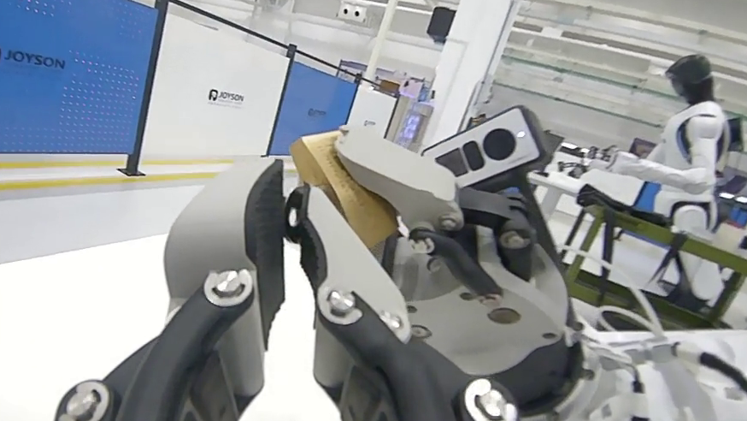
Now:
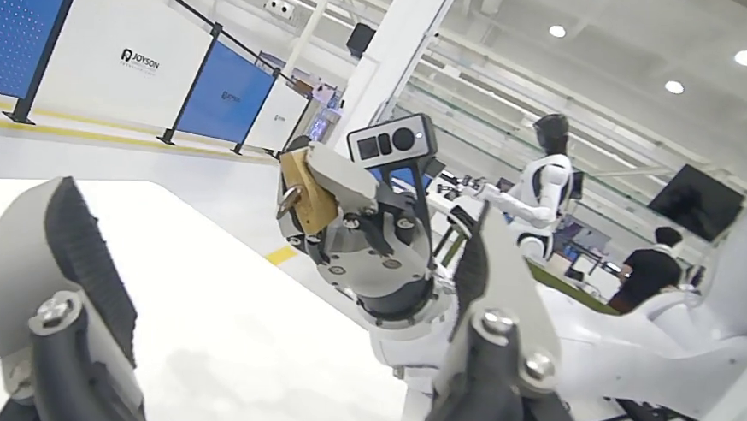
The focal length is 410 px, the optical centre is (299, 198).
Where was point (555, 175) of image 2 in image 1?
[706, 127]
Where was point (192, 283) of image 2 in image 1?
[286, 330]
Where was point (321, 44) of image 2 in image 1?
[401, 38]
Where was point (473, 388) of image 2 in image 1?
on the gripper
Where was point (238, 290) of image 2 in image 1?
hidden
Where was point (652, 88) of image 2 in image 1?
out of view
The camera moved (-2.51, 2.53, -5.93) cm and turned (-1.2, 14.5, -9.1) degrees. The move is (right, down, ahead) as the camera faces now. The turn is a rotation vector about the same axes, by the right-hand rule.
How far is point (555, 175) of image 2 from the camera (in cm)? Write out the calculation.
Same point in image 1: (706, 127)
Lens distortion: too large to triangulate
Estimated depth ≈ 235.7 cm
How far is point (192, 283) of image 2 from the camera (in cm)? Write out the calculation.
Same point in image 1: (286, 330)
Lens distortion: small
With the camera's turn undone = (286, 330) rotated by (1.2, -14.5, 9.1) degrees = (158, 314)
Shift in x = 158 − 192 = -34 px
Pixels from centre = 158 − 299 = -141 px
Depth = (focal length × move right − pixels from centre × move ahead) ÷ shift = (410 × (-2.51) − (-141) × (-5.93)) ÷ (-34) = (-1029.1 − 836.13) ÷ (-34) = -1865.23 ÷ (-34) = 54.9 cm
